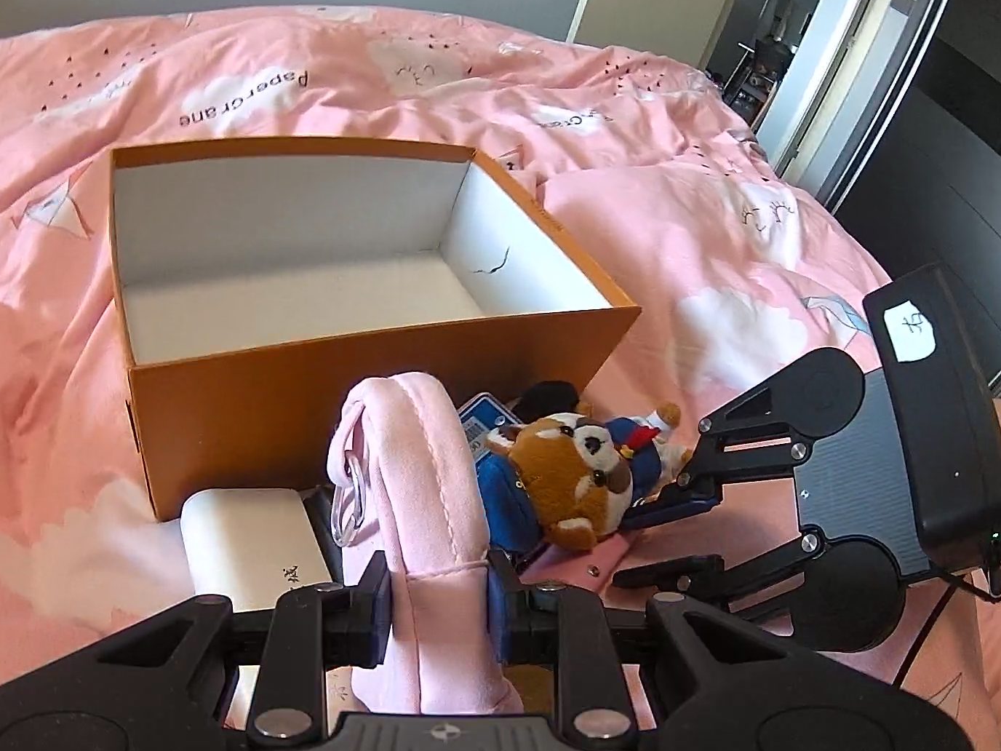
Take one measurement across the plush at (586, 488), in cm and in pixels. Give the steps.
Actual size: about 7.0 cm
Opposite edges: (579, 412), (592, 548)
Size in pixels = sqrt((592 - 579)^2 + (548 - 412)^2) = 137 px
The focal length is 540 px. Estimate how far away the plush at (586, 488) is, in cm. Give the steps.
Distance = focal length * actual size / size in pixels = 540 * 7.0 / 137 = 27.6 cm
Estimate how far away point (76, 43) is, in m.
0.614
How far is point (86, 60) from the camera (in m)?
0.621
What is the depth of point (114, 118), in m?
0.491
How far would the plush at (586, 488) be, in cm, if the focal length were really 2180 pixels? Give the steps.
Distance = focal length * actual size / size in pixels = 2180 * 7.0 / 137 = 111.4 cm
